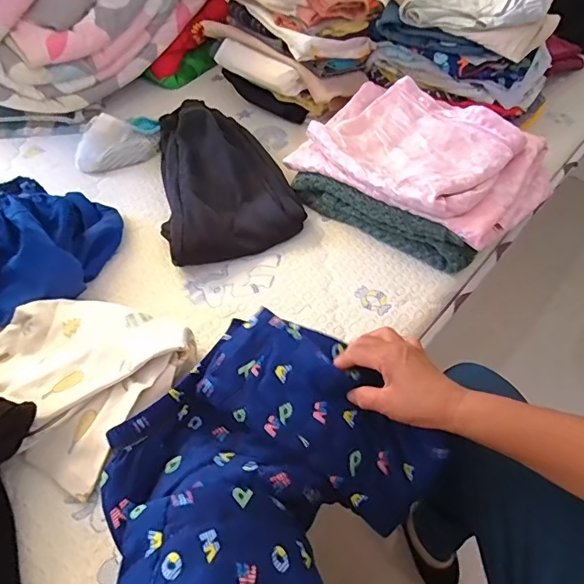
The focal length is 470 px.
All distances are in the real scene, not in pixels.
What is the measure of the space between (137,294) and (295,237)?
22.9 cm

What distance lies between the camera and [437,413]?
417mm

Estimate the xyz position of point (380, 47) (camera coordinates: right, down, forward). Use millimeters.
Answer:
(157, -431, 806)

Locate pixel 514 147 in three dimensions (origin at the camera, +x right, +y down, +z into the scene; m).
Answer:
(0.307, -0.200, 0.622)

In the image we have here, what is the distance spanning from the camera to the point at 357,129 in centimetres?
69.9

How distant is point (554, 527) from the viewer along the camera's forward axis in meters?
0.44

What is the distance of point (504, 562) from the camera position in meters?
0.46

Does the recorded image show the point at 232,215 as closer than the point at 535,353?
Yes

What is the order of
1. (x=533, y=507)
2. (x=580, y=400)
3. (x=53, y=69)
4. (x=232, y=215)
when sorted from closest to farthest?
(x=533, y=507)
(x=232, y=215)
(x=53, y=69)
(x=580, y=400)

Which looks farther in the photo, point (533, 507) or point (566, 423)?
point (533, 507)

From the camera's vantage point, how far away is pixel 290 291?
2.023 ft

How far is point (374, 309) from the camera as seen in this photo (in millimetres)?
584

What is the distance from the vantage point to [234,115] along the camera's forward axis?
3.003 ft

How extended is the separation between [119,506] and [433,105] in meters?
0.66

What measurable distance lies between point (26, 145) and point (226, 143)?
1.421ft

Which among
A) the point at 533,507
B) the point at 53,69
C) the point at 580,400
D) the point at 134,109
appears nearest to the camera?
the point at 533,507

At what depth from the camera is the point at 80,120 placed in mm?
958

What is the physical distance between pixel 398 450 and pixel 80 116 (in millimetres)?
873

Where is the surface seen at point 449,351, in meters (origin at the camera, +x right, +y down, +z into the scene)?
(0.571, 0.216, 1.671)

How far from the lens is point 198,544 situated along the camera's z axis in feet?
1.22

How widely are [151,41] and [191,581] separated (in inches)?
37.59

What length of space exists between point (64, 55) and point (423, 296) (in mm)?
758

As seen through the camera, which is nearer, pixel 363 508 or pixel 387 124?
pixel 363 508
